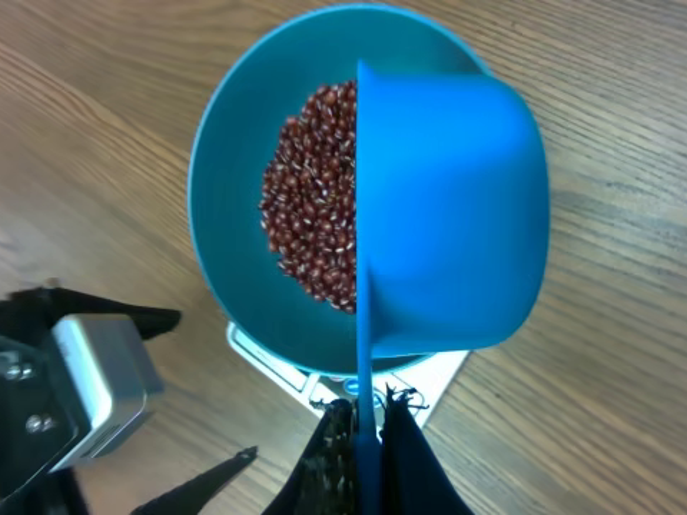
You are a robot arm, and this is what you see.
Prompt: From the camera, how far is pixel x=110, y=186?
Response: Approximately 411 mm.

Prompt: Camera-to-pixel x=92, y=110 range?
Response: Approximately 417 mm.

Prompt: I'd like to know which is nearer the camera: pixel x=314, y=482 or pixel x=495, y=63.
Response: Pixel x=314, y=482.

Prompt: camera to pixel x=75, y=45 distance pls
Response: Approximately 423 mm.

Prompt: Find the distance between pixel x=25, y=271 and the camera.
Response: Approximately 462 mm.

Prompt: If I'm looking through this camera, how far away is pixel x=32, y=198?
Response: Approximately 454 mm.

